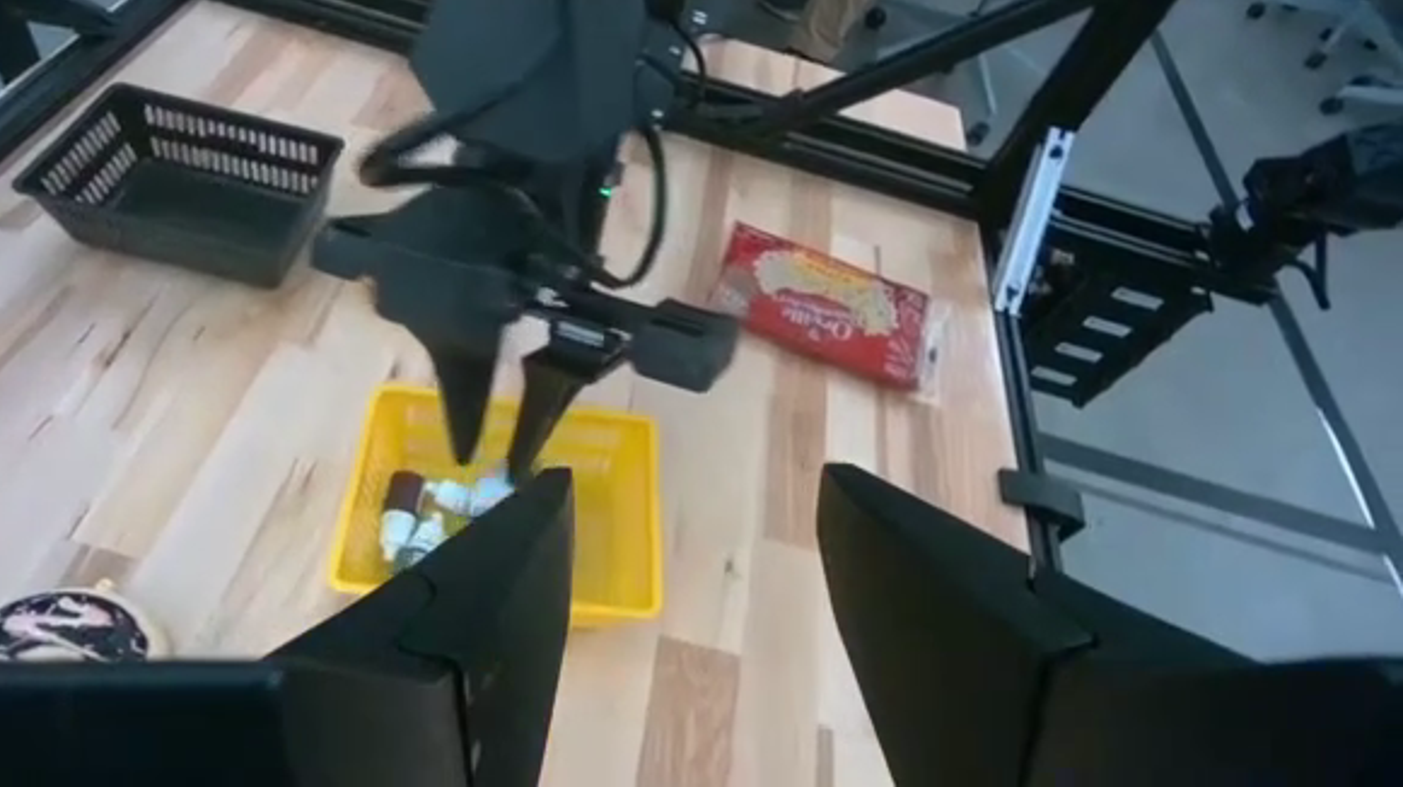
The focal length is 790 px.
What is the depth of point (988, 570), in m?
0.073
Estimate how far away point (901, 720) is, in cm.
8.2
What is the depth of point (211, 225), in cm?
52.3
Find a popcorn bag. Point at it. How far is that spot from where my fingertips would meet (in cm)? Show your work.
Where the fingertips would meet: pixel (707, 496), depth ≈ 11.0 cm
Popcorn bag: pixel (827, 307), depth ≈ 58.2 cm
Ahead = object depth - fingertip depth = 58.2 - 11.0 = 47.2 cm
Right of the fingertips ≈ 13.3 cm
Down from the fingertips ≈ -5.8 cm
Distance = √(ahead² + right² + down²) = √(47.2² + 13.3² + (-5.8)²) = 49.4 cm
